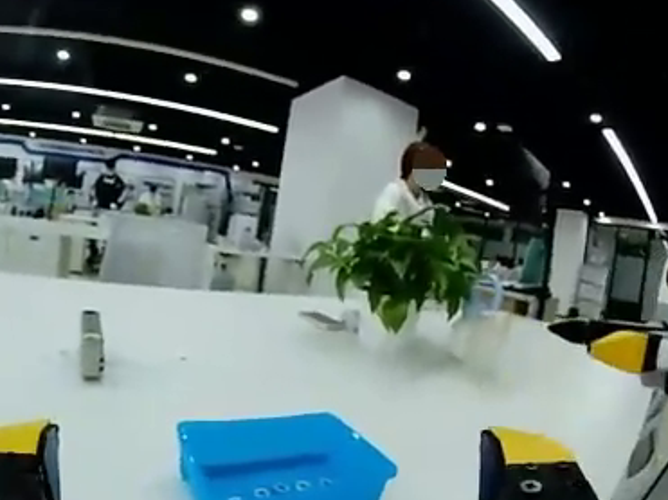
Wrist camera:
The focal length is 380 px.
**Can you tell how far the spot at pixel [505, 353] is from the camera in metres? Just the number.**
0.94

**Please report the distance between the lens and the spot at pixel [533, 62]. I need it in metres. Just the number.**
2.55

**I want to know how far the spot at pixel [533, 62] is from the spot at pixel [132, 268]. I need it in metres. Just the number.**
3.22

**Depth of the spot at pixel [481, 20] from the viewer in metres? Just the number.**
2.23

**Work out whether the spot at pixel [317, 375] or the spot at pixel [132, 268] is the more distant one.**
spot at pixel [132, 268]

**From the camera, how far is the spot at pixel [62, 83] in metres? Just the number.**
3.50

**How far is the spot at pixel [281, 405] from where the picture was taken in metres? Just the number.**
0.49

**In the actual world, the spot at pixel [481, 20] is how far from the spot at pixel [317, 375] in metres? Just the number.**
2.69

